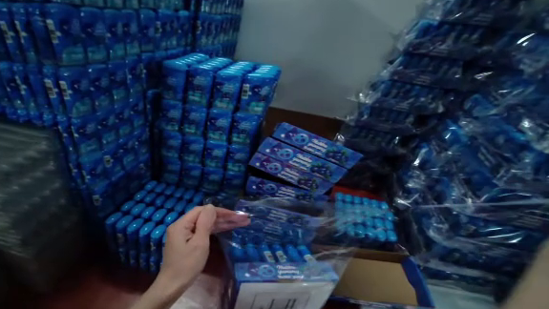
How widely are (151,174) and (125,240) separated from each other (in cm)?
17.8

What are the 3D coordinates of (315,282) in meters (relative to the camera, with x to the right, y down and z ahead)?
(0.048, 0.208, 0.372)

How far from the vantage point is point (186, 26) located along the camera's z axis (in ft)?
1.751

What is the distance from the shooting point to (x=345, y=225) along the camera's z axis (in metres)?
0.634

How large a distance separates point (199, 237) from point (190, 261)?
0.109ft

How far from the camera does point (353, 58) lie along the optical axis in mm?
893

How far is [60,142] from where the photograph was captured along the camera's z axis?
336 millimetres

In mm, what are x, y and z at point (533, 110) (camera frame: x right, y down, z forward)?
(335, -76, 489)

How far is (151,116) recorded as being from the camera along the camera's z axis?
19.22 inches

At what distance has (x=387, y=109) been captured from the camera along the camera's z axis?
79.3cm

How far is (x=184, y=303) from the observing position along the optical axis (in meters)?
0.447

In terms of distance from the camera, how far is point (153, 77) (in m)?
0.470

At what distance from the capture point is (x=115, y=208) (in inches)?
17.52

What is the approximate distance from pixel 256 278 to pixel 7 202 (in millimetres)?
309

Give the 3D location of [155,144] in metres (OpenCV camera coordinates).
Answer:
(-0.222, -0.025, 0.530)

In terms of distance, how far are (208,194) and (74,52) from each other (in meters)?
0.372
